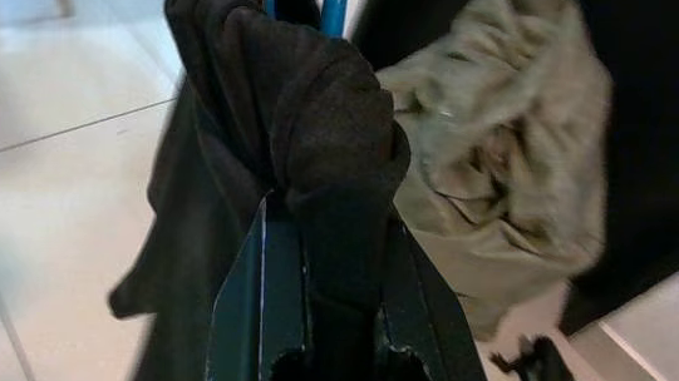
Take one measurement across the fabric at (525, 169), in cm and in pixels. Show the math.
Physical span ≈ 42.6 cm
Endpoints: (444, 38), (586, 267)
Span in pixels = √((586 − 444)² + (267 − 38)²) = 269 px
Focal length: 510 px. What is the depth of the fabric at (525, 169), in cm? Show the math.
Depth = focal length × physical span / span in pixels = 510 × 42.6 / 269 = 80.8 cm
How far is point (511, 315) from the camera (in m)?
1.010
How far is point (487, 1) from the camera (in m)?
0.853
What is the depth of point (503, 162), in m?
0.793
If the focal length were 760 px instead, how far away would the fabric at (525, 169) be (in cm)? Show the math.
Depth = focal length × physical span / span in pixels = 760 × 42.6 / 269 = 120.4 cm
